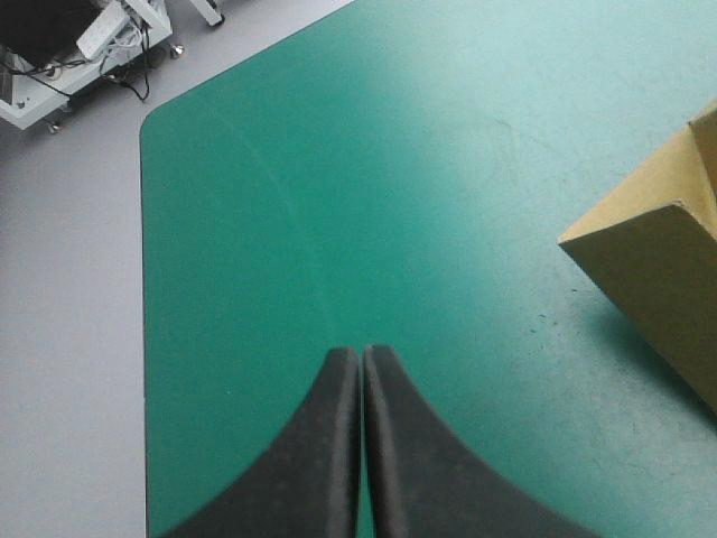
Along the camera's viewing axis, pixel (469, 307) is 17in out.
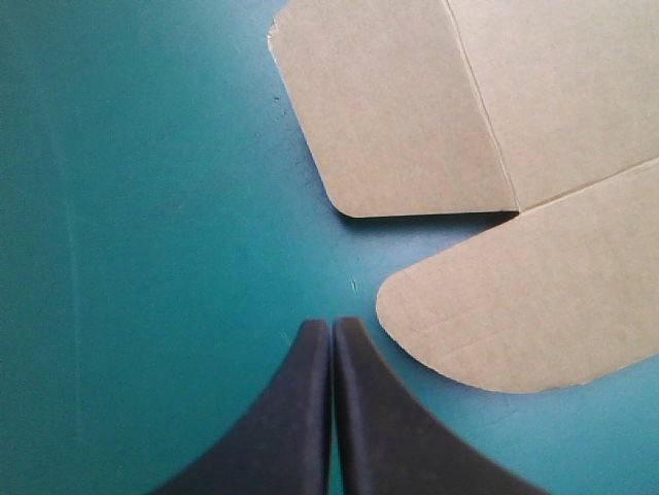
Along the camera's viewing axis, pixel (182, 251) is 13in out.
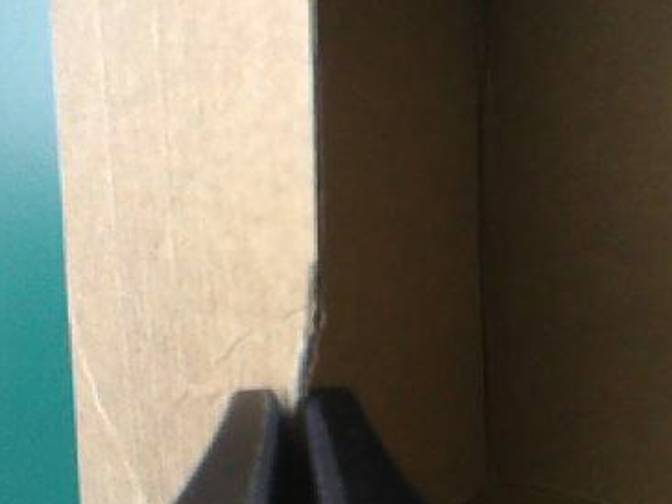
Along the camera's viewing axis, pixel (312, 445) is 4in out.
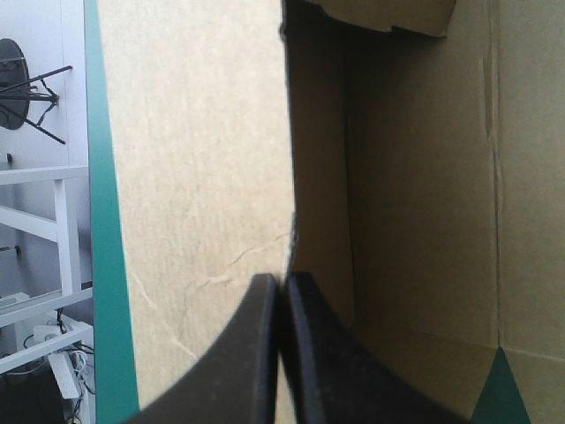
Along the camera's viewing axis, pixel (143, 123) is 5in out.
